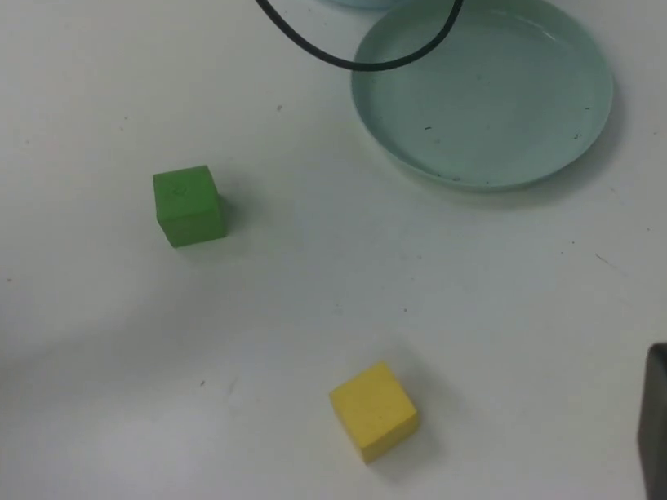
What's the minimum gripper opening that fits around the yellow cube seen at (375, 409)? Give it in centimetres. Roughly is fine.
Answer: 4 centimetres
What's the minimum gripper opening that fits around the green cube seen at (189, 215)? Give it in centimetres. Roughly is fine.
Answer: 4 centimetres
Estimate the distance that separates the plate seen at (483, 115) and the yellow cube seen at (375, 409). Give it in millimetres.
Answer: 237 millimetres
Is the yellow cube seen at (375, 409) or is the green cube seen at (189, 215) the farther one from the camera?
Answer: the green cube
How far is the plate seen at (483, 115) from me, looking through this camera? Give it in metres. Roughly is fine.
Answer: 0.53 metres
